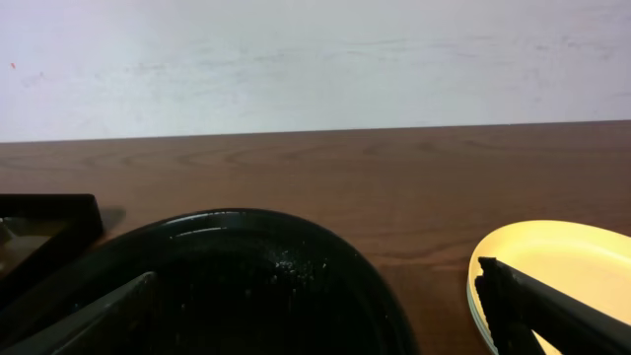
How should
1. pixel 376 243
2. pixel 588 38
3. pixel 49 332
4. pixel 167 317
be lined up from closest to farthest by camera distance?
1. pixel 49 332
2. pixel 167 317
3. pixel 376 243
4. pixel 588 38

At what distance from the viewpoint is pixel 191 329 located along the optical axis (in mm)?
270

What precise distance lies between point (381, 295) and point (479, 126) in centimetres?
44.0

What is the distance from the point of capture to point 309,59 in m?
0.55

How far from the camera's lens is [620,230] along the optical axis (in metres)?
0.33

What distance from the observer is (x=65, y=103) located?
65.4 centimetres

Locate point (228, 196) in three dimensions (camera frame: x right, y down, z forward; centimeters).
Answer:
(-11.9, 2.9, 45.1)

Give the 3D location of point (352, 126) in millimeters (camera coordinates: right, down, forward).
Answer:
(75, -93, 604)

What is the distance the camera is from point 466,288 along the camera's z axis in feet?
0.94

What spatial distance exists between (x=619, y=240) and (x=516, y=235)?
8.4cm

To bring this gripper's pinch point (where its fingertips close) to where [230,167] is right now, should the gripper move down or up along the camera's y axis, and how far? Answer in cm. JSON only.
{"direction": "up", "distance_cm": 5.0}

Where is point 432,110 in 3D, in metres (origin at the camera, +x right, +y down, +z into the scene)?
(0.215, -0.117, 0.573)

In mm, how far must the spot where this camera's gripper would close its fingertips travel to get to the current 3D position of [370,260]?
246

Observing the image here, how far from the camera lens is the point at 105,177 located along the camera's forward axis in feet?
1.74

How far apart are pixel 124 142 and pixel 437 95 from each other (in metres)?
0.62

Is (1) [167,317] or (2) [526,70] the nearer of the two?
(1) [167,317]

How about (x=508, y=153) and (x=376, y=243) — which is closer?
(x=376, y=243)

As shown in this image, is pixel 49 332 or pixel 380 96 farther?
pixel 380 96

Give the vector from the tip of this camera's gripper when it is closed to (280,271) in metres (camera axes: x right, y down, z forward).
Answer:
(-0.032, 0.060, 0.224)

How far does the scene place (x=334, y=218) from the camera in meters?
0.39

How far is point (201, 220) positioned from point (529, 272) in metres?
0.34

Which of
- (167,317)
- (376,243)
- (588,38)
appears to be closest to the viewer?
(167,317)

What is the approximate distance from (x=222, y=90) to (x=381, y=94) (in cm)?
29.2

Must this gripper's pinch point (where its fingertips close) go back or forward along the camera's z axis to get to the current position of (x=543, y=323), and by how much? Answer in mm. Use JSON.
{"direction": "back", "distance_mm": 25}

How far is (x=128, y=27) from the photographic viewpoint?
561 mm

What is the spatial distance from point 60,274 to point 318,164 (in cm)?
34.7

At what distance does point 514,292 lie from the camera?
0.08 metres
